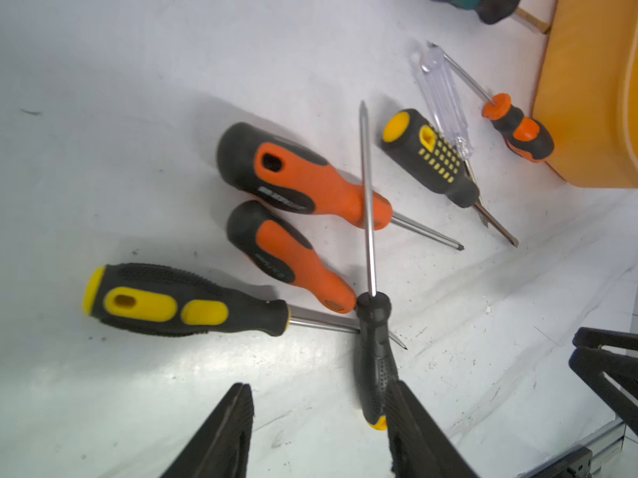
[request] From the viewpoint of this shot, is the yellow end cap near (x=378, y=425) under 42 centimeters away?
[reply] Yes.
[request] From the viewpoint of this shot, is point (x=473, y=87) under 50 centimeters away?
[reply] Yes.
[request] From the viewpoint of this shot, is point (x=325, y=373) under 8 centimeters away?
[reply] No.
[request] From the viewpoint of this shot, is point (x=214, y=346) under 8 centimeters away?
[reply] No.
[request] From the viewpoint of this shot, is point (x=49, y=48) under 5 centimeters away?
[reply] No.
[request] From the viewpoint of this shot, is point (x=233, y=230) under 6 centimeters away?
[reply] No.
